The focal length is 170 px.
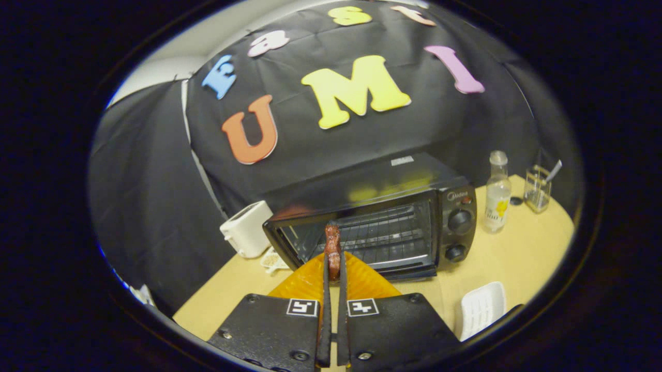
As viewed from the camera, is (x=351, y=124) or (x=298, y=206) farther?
(x=351, y=124)

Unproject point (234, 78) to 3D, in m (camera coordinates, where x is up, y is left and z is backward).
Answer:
(0.629, 0.492, -0.539)

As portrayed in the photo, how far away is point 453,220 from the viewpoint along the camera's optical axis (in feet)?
0.59

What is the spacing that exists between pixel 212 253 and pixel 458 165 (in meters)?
1.26

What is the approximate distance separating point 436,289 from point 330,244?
9.73 inches

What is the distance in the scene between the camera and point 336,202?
0.26 metres

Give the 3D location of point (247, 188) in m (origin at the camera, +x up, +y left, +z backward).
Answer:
(0.003, 0.409, -0.725)

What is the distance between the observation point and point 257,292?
1.120 ft

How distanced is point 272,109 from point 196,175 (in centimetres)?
60.9

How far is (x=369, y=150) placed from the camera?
558 mm

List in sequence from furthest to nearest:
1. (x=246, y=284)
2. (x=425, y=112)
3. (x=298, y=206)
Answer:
(x=425, y=112) > (x=246, y=284) > (x=298, y=206)

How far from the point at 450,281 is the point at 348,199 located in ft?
0.86

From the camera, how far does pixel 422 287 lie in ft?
0.73

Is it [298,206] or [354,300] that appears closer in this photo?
[354,300]

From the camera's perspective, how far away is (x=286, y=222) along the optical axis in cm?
26.7

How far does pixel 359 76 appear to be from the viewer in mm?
471

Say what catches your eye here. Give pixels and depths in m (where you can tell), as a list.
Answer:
- white tray [481,308]
- clear bottle [498,199]
- reddish-brown food [332,246]: 0.133 m
- black electric oven [382,217]

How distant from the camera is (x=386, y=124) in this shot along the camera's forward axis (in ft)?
1.68
